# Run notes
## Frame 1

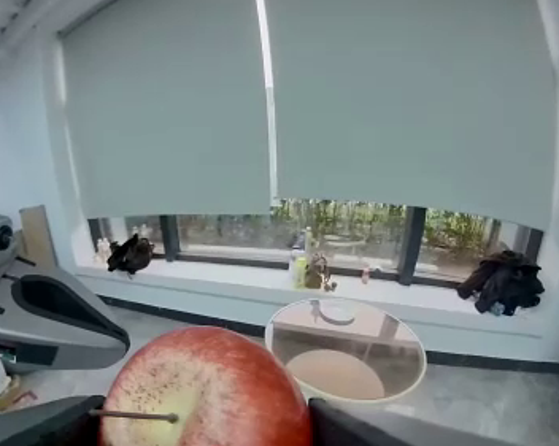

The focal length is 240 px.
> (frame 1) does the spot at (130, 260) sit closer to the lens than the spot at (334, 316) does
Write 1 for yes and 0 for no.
0
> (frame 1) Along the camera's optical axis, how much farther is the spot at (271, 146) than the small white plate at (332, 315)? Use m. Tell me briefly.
Around 0.46 meters deeper.
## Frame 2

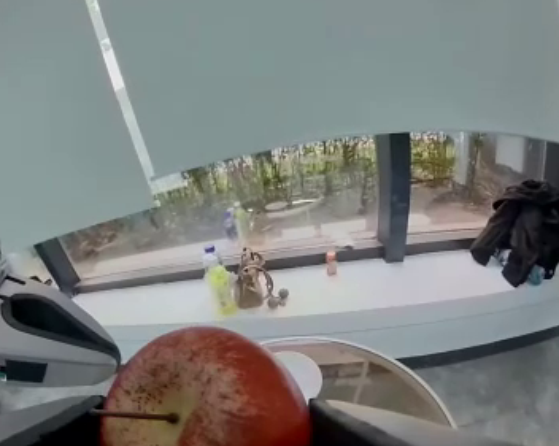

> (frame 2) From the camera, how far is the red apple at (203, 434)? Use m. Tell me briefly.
The depth is 0.04 meters.
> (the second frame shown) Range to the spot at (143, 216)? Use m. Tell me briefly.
1.08 meters.
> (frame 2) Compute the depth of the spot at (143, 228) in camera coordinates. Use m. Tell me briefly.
1.10 meters, roughly.
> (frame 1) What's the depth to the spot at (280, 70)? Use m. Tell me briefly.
I'd estimate 1.44 meters.
